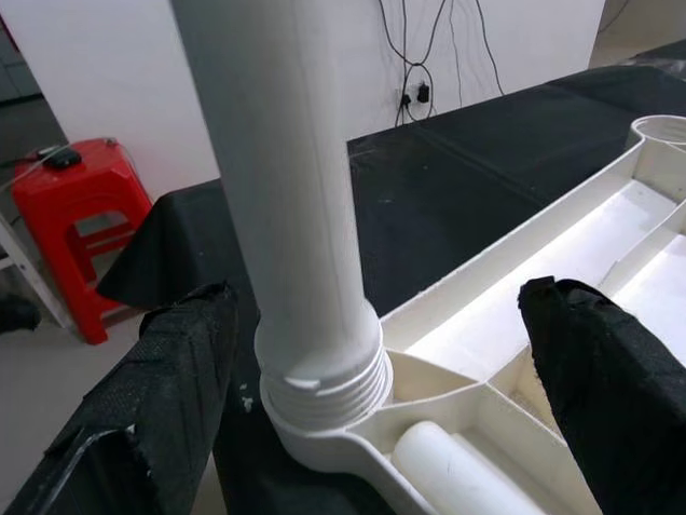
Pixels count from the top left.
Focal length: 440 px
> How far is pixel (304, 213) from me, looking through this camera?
The distance from the camera to pixel (304, 213) is 13.9 cm.
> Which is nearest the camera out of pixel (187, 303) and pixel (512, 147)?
Looking at pixel (187, 303) and pixel (512, 147), what sits nearer the lens is pixel (187, 303).
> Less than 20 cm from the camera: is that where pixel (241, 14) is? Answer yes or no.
yes
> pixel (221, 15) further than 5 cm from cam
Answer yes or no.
yes
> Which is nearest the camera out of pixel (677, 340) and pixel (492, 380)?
Comparing pixel (677, 340) and pixel (492, 380), the smaller distance from the camera belongs to pixel (492, 380).
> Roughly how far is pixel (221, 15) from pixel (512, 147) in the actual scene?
Pixel (512, 147) lies at a distance from pixel (221, 15) of about 40.6 cm.
